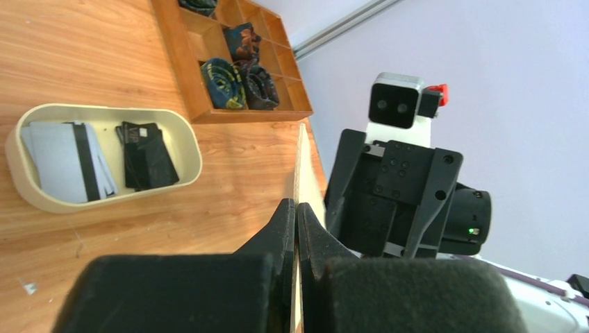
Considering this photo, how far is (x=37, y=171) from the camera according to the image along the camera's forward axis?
28.0 centimetres

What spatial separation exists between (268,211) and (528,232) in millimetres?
569

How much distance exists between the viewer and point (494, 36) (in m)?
0.67

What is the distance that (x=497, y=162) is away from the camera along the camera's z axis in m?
0.67

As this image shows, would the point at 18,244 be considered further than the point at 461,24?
No

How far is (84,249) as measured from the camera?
0.30 meters

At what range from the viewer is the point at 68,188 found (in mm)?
296

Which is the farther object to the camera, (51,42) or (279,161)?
(279,161)

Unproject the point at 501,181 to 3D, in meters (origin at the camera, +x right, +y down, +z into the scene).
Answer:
(0.456, 0.027, 0.671)

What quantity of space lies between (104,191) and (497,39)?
2.645 ft

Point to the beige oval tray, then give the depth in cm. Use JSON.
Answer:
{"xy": [187, 148], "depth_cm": 41.5}

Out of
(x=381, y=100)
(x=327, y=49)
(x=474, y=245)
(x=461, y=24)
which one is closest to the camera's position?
(x=381, y=100)

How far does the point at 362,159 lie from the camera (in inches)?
10.02

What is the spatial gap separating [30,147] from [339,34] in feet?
2.54

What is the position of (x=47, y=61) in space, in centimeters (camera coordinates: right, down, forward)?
(-27.7, -11.9, 32.5)

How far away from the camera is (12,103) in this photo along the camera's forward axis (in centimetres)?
28.8

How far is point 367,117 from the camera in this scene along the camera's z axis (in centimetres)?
82.6

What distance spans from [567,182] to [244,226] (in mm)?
658
